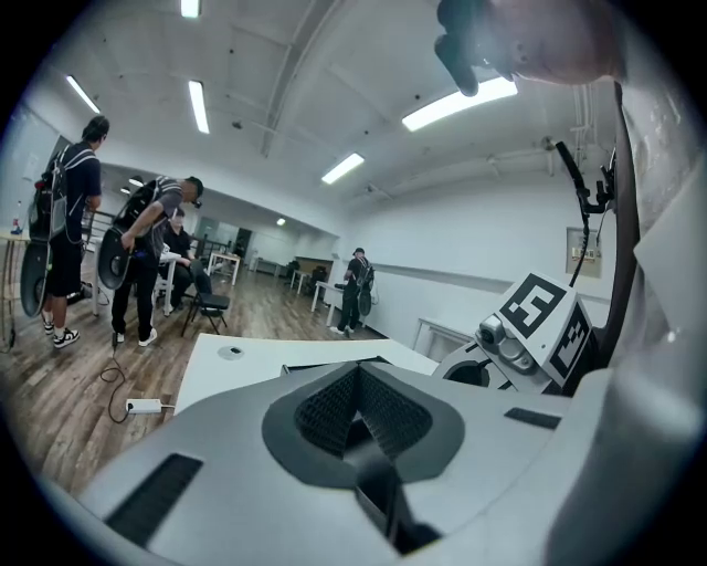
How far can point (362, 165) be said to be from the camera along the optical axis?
298.2cm

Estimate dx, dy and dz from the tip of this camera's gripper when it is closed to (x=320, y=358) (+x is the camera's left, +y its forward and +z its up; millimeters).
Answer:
(112, 355, -179)

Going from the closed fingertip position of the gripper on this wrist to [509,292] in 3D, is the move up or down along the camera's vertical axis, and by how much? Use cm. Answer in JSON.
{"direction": "up", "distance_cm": 4.1}

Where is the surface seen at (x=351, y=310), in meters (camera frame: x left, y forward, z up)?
(0.075, 3.058, -0.550)

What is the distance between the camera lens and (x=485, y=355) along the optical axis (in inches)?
5.62

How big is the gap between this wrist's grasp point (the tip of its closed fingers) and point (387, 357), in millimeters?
552

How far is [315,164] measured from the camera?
10.795 ft

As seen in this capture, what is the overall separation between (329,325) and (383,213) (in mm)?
2693

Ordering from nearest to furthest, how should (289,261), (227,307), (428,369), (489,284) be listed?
(428,369) → (227,307) → (489,284) → (289,261)

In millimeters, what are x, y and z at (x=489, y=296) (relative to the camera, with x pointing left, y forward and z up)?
(-1760, 1855, -217)

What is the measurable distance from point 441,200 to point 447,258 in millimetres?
1061

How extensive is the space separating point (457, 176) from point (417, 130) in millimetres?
983

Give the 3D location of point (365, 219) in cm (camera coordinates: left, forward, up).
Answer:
(-23.7, 417.7, 157.6)

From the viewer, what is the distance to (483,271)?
1917 millimetres

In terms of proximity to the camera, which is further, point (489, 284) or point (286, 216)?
point (286, 216)

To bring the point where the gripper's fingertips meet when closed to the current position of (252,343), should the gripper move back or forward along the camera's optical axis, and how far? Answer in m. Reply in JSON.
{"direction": "forward", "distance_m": 0.306}

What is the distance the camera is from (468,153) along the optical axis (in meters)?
1.831

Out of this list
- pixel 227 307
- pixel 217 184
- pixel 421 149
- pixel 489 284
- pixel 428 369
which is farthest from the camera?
pixel 217 184

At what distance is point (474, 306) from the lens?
1.996m

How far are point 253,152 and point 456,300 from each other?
16.812 feet

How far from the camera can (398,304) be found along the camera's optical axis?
9.964ft

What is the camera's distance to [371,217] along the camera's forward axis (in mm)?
3977

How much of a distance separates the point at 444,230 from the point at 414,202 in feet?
3.119

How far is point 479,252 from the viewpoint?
1.982 metres

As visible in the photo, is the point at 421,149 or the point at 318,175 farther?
the point at 318,175

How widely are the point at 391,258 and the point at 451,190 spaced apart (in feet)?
5.410

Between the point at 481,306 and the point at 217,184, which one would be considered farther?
the point at 217,184
